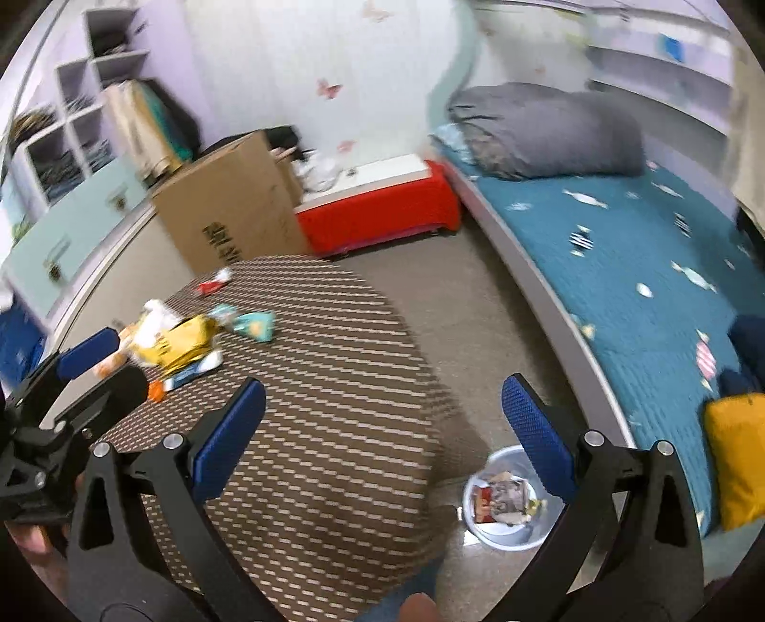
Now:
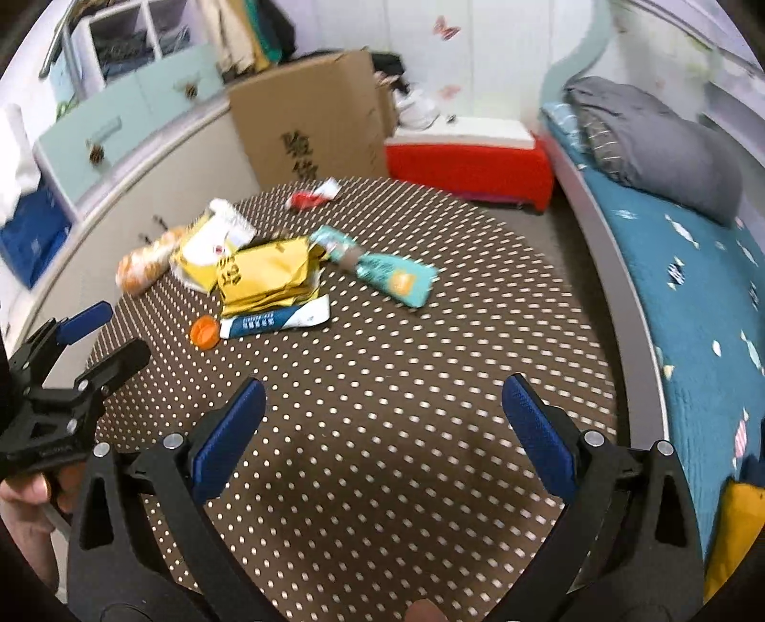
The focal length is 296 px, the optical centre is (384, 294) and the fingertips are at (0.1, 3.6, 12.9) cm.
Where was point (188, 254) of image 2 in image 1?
[138, 342]
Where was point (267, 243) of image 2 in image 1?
[183, 322]
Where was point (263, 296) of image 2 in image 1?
[184, 357]
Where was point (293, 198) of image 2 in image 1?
[200, 288]
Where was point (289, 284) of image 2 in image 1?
[197, 346]
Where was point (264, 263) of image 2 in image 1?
[181, 335]
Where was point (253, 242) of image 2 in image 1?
[178, 325]
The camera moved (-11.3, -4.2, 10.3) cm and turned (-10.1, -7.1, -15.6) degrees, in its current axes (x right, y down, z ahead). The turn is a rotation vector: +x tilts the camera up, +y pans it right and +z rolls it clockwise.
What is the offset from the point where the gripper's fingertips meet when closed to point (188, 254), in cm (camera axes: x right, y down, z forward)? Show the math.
Same point in image 1: (138, 342)
Lens distortion: large, but it mostly cancels out here
Without the rotation = (138, 342) rotated by (10.1, 7.1, 15.6) degrees = (196, 231)
Disparity in y = 231 - 254 = -23 px
Pixels from centre = 231 - 294 = -63 px
Depth = (focal length * move down - pixels from centre * move ahead) / disparity = (296 * (-4.2) - (-63) * 10.3) / (-23) = (-1243.2 - (-648.9)) / (-23) = -594.3 / (-23) = 25.8 cm
Right of the camera ≈ -20.6 cm
Down from the camera ≈ -4.2 cm
From the fingertips = (right, down, depth) - fingertips = (-20.6, -4.2, 25.8) - (0.1, 3.6, 12.9) = (-20.7, -7.8, 12.9) cm
Between the fingers? no
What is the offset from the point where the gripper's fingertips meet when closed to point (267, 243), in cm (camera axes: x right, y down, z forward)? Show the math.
Same point in image 1: (183, 322)
Lens distortion: too large to triangulate
Estimated depth ≈ 27.4 cm
Right of the camera ≈ -11.6 cm
Down from the camera ≈ -5.1 cm
From the fingertips = (right, down, depth) - fingertips = (-11.6, -5.1, 27.4) - (0.1, 3.6, 12.9) = (-11.7, -8.7, 14.5) cm
Between the fingers? no
